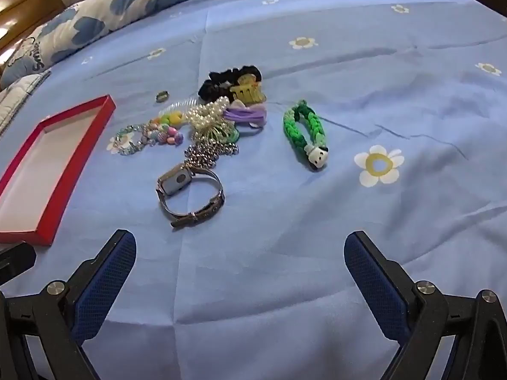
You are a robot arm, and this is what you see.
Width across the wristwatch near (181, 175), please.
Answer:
62 mm
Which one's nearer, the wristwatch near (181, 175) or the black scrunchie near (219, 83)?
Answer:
The wristwatch
